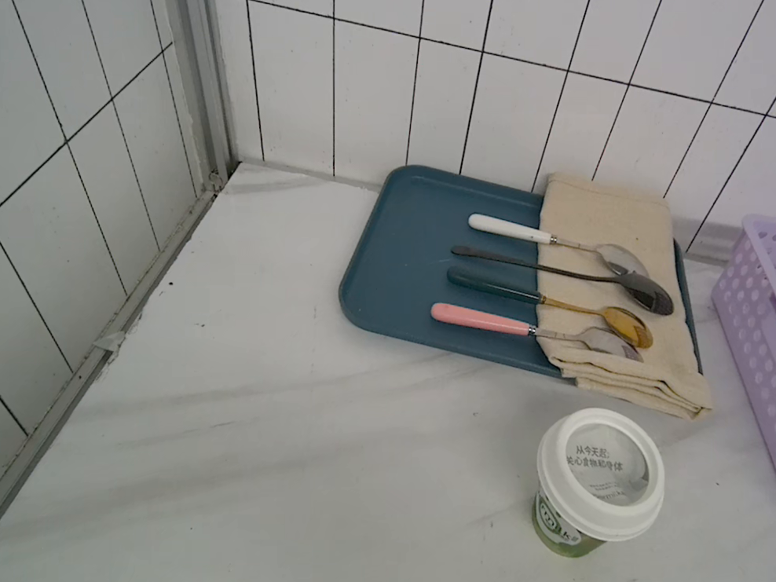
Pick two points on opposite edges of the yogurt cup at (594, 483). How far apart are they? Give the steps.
Actual size ≈ 6.8 cm
Edge pixels: (538, 478), (663, 489)
Apparent size = √((663 - 538)² + (489 - 478)²) = 125 px
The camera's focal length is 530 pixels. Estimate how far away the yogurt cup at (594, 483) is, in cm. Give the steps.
Distance from the camera = focal length × actual size / apparent size = 530 × 6.8 / 125 = 28.8 cm
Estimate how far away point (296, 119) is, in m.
0.544
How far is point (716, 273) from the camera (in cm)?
55.3
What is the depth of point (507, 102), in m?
0.507
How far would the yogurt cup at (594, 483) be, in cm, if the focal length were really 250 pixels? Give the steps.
Distance from the camera = focal length × actual size / apparent size = 250 × 6.8 / 125 = 13.6 cm
